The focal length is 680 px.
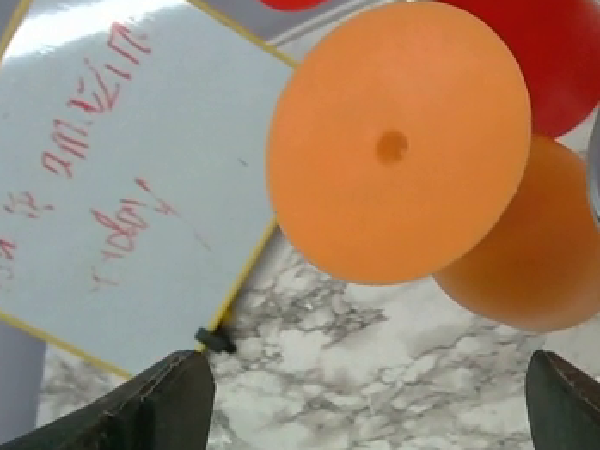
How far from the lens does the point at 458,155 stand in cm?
16.2

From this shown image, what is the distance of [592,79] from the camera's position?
0.305m

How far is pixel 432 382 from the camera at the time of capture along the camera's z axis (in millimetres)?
524

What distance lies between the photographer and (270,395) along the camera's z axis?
2.088 ft

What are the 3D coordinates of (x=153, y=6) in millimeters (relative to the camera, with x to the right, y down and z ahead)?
(-124, -189, 621)

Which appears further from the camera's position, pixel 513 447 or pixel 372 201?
pixel 513 447

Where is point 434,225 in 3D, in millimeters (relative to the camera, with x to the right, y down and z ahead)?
(33, 0, 162)

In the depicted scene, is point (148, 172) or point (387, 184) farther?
point (148, 172)

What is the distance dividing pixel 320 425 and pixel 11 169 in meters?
0.361

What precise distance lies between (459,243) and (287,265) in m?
0.517

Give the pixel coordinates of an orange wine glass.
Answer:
(396, 145)

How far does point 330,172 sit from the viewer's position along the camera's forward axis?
182 millimetres

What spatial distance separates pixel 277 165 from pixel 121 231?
0.499m

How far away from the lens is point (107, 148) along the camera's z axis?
2.119 ft

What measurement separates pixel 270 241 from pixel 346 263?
1.722 ft

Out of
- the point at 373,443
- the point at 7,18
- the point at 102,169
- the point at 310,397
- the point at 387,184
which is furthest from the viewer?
the point at 7,18

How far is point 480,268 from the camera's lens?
245mm

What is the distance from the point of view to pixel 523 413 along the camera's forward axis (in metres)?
0.464
